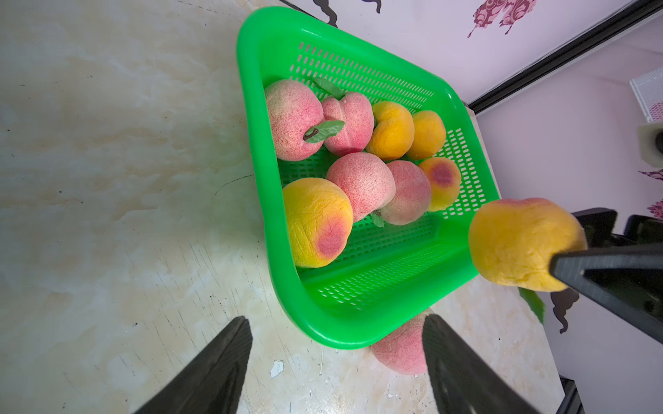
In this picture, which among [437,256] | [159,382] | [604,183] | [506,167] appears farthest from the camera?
[506,167]

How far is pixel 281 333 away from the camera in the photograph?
215 mm

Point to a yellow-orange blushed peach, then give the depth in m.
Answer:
(513, 243), 0.173 m

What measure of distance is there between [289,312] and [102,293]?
0.133 meters

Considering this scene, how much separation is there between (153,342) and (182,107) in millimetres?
187

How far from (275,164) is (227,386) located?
111mm

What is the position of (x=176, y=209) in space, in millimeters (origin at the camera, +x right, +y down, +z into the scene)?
(-132, 8, 195)

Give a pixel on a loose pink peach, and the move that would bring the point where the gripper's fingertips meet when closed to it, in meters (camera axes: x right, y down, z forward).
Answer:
(397,353), offset (0.063, 0.090, 0.131)

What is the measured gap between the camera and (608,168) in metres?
0.542

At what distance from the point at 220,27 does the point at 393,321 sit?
341mm

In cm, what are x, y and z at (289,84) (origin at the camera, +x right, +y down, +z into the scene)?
(-4.0, -9.8, 21.0)

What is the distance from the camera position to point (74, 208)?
0.160 m

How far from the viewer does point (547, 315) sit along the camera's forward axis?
607 mm

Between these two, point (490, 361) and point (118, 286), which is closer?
point (118, 286)

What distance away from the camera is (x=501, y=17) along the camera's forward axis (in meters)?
0.491

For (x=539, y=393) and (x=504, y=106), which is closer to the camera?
(x=539, y=393)

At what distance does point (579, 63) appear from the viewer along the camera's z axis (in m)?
0.580

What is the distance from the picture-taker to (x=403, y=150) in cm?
31.6

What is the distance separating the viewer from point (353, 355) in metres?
0.251
